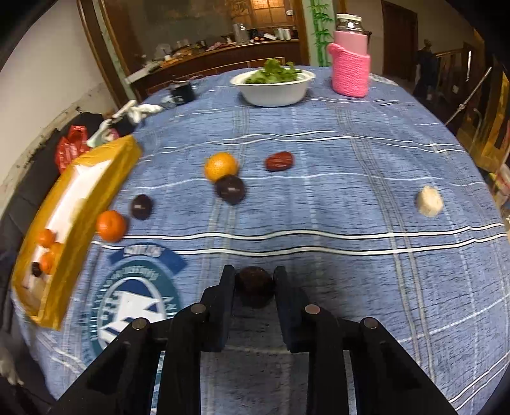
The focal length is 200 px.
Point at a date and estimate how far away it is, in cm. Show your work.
Location: (279, 161)
Opposite edges: (264, 165), (294, 158)
Apparent size = √((294 - 264)² + (165 - 158)²) = 31 px
Actual size ≈ 3.1 cm
Distance = focal length · actual size / apparent size = 200 · 3.1 / 31 = 20.0 cm
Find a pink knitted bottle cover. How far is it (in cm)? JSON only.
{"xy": [350, 72], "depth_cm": 25.2}
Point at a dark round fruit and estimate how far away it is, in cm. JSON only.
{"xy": [256, 284], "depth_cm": 11.2}
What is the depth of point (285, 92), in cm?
25.2
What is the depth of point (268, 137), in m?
0.234
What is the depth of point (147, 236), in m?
0.174
